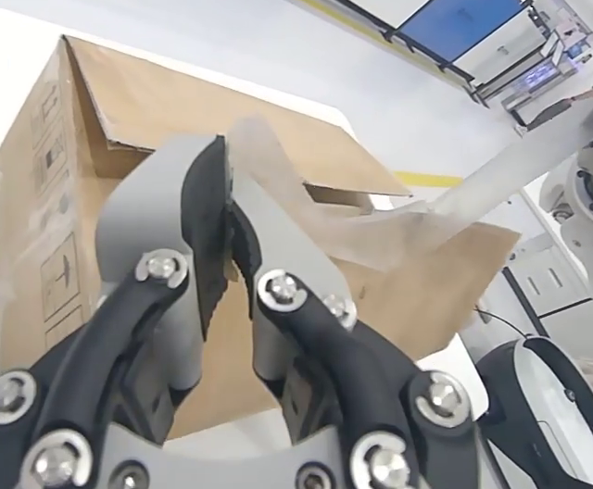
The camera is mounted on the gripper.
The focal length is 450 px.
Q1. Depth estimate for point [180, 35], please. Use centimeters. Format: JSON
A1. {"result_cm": 179.4}

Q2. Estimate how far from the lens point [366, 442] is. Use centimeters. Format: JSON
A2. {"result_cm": 6.9}

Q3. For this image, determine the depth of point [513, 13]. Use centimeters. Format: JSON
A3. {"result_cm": 469.9}

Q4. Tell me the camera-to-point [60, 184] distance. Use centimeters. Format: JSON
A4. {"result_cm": 22.9}

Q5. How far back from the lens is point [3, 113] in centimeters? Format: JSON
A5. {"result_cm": 36.3}

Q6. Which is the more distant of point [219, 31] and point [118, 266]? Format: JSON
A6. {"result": "point [219, 31]"}

